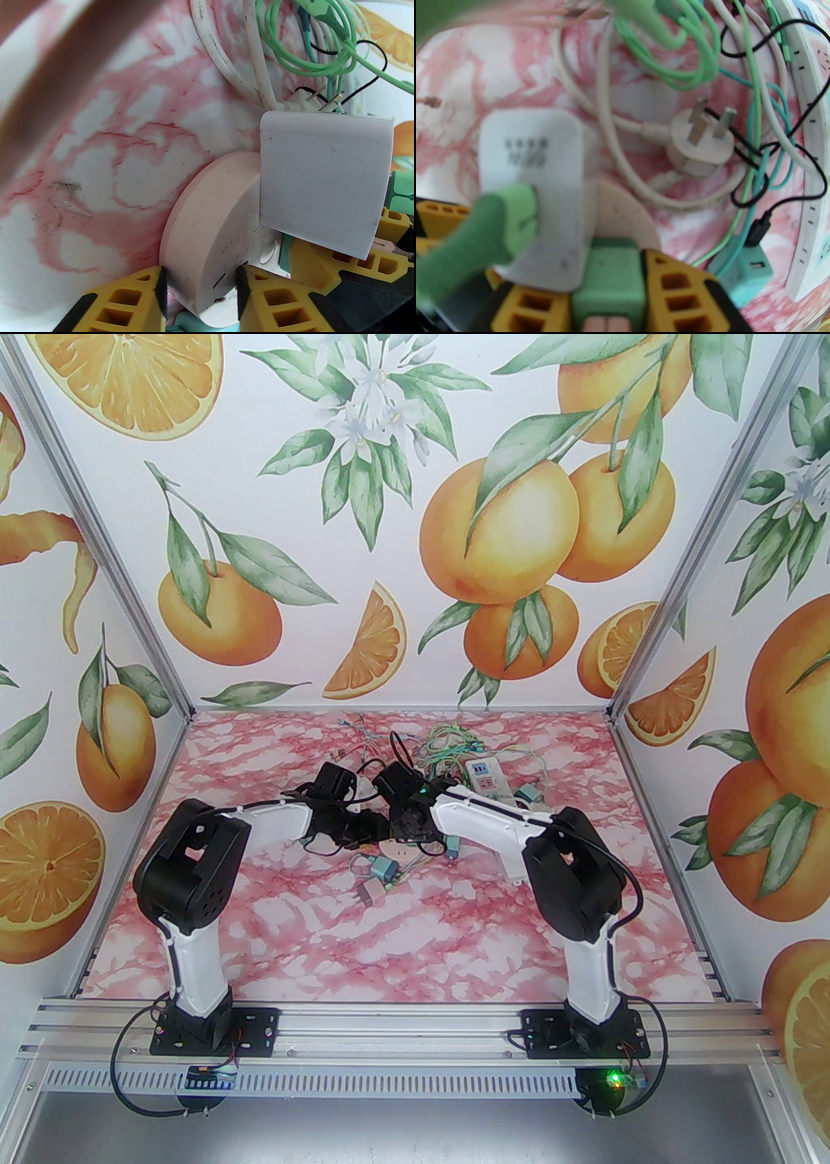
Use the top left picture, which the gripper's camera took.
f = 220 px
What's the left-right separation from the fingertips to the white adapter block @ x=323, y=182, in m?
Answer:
Looks like 0.047 m to the right.
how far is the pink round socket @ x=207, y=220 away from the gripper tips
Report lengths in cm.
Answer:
The pink round socket @ x=207, y=220 is 2.8 cm away.
